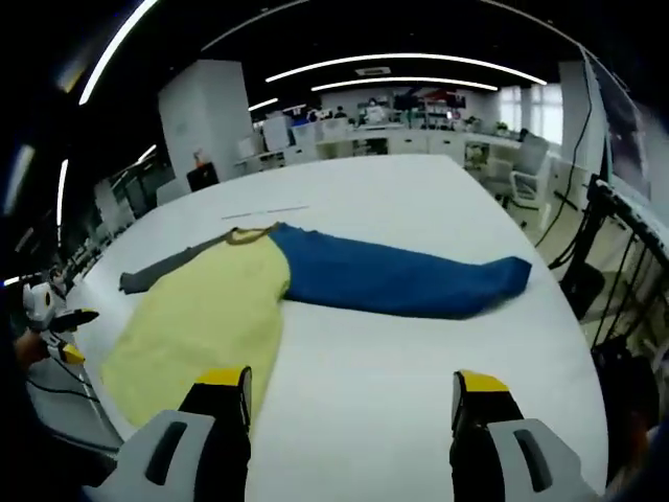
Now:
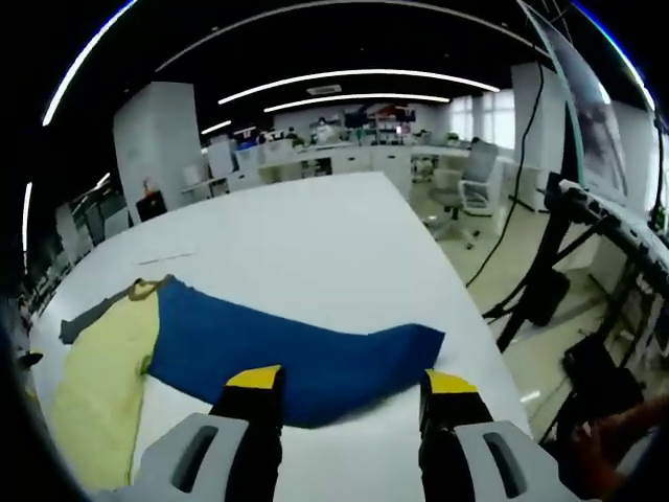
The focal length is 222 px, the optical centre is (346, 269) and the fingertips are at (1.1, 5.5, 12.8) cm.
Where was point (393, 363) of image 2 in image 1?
[506, 279]
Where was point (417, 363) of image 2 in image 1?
[517, 283]
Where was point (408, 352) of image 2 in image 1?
[512, 276]
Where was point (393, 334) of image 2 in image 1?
[500, 263]
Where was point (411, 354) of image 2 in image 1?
[513, 277]
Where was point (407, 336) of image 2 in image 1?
[510, 264]
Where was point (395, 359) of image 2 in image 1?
[506, 276]
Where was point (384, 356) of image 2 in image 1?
[497, 275]
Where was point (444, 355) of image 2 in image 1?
[532, 280]
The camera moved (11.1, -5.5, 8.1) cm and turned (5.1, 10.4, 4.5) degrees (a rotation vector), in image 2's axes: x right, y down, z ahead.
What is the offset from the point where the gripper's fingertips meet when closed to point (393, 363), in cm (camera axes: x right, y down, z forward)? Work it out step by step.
Match in image 1: (506, 279)
Lens distortion: too large to triangulate
Depth ≈ 16.1 cm
Right of the camera ≈ 3.7 cm
Down from the camera ≈ 7.4 cm
From the fingertips = (right, down, depth) − fingertips = (3.7, 7.4, 16.1) − (1.1, 5.5, 12.8) = (2.6, 1.9, 3.3) cm
Between the fingers? no
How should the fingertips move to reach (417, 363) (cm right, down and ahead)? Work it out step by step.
Match in image 1: (517, 283)
Lens distortion: too large to triangulate
Depth ≈ 15.9 cm
Right of the camera ≈ 5.6 cm
Down from the camera ≈ 7.5 cm
From the fingertips = (right, down, depth) − fingertips = (5.6, 7.5, 15.9) − (1.1, 5.5, 12.8) = (4.5, 2.0, 3.1) cm
Between the fingers? no
